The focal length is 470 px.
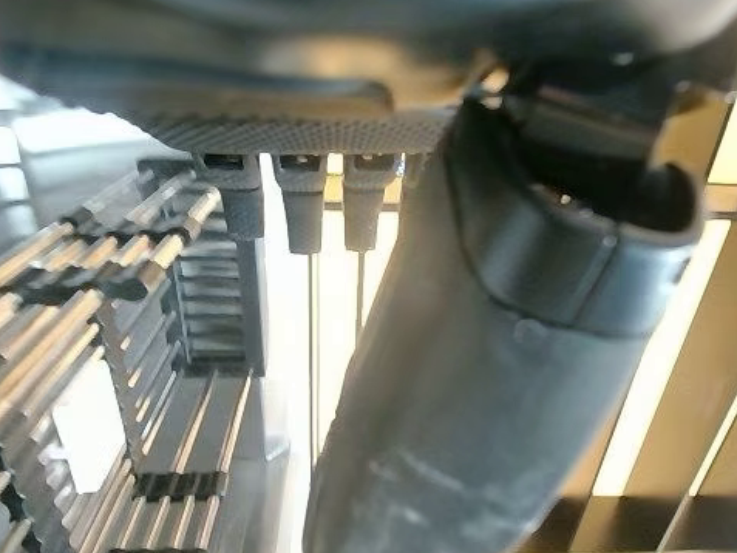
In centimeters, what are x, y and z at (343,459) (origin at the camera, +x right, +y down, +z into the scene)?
(-0.4, 2.9, 7.3)

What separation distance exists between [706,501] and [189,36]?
1.243 metres

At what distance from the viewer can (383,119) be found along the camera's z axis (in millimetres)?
67

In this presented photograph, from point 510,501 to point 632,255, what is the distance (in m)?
0.038

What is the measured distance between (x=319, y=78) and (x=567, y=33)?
27 millimetres

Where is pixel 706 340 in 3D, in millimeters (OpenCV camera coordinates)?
(579, 110, 809)

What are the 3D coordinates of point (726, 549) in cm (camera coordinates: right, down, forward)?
(71.4, 54.3, 92.7)

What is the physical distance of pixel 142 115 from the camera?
0.066 m

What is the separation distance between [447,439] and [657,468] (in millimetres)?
1121

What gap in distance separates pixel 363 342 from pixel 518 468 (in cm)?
2.7

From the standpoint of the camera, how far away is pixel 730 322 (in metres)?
0.789

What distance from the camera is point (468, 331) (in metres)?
0.057

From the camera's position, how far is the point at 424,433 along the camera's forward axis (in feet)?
0.208

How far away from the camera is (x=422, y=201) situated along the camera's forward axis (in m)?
0.061

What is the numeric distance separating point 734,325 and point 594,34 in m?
0.952

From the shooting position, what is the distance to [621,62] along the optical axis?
53 millimetres

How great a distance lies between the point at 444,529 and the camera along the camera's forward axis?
68 mm

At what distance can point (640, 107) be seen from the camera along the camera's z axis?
0.054m
